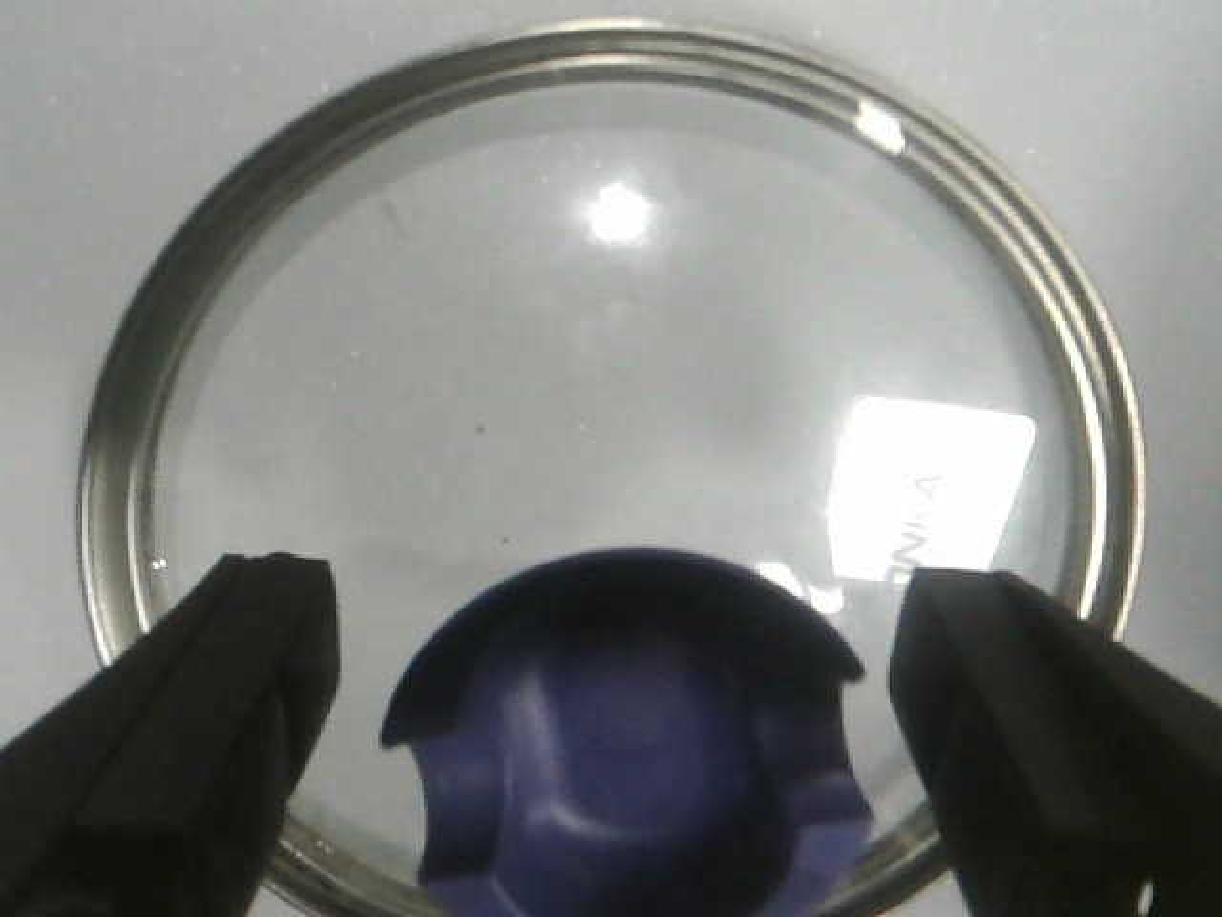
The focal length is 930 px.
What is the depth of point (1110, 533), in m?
0.165
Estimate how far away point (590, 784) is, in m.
0.123
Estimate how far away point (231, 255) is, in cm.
14.8
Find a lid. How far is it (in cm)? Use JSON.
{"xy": [804, 371], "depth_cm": 15.8}
